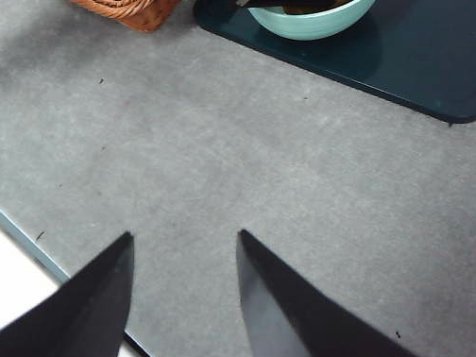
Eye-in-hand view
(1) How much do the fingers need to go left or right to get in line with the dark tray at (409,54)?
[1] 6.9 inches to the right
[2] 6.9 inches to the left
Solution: 1
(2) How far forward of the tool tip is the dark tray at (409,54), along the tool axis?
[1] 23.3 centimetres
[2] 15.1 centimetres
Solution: 1
